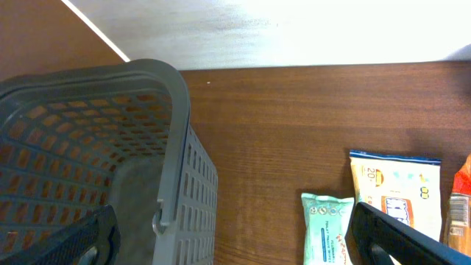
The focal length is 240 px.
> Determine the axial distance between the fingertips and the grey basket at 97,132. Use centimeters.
29.7
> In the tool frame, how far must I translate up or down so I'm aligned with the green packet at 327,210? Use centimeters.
down: 21.8
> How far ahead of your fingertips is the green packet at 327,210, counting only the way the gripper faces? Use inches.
9.1
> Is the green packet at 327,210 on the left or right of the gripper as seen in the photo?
right
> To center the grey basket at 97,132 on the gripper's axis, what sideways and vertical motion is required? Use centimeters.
left: 24.0, down: 10.7
